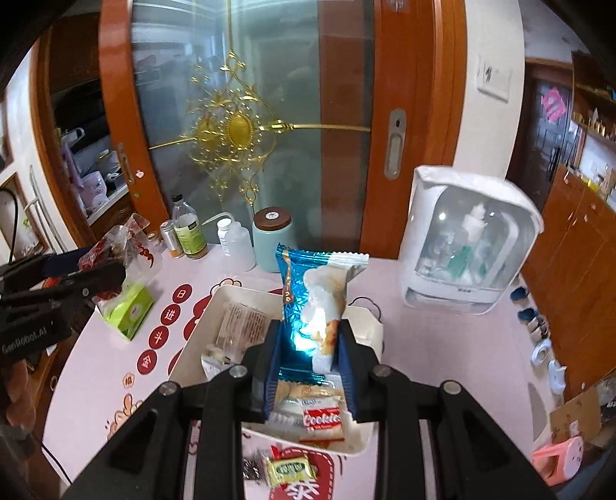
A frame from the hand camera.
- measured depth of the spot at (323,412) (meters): 0.306
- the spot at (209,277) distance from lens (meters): 0.579
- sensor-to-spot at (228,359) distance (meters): 0.367
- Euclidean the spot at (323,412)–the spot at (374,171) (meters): 0.485
